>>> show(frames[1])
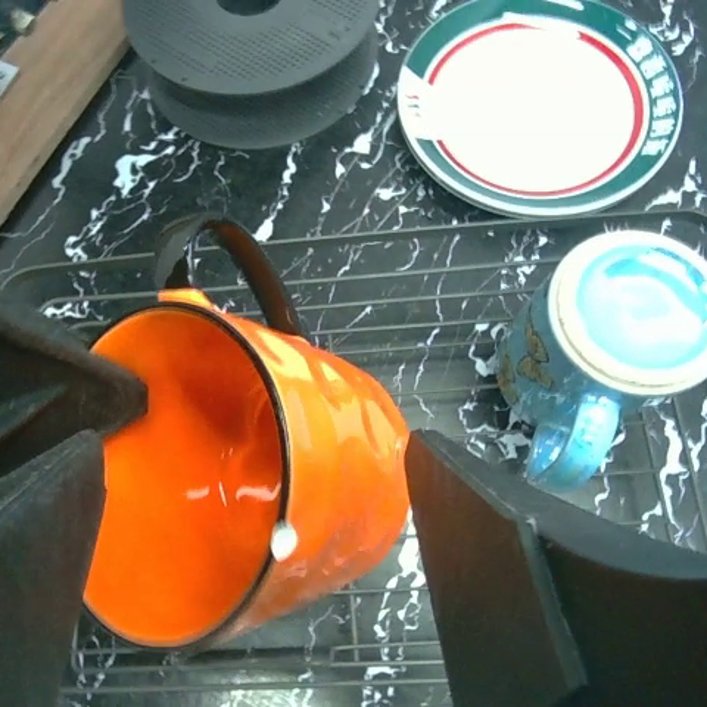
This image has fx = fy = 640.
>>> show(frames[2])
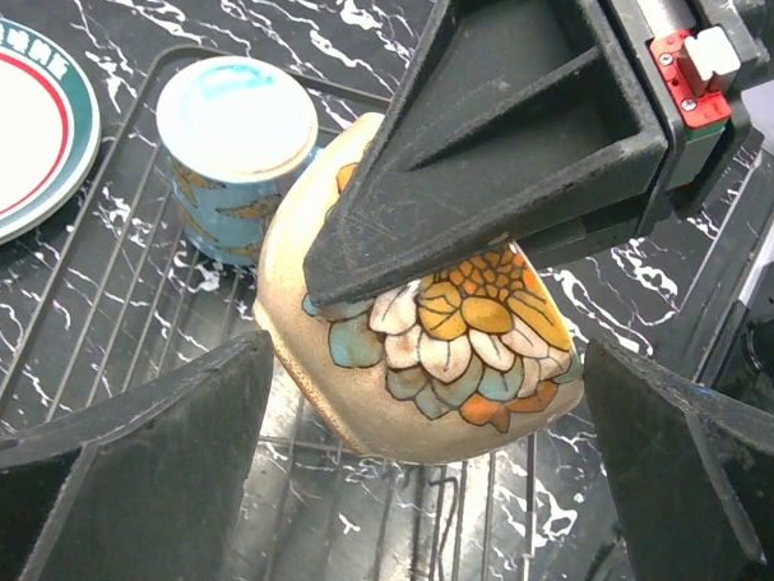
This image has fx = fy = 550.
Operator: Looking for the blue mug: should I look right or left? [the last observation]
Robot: left
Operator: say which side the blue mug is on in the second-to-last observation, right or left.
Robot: right
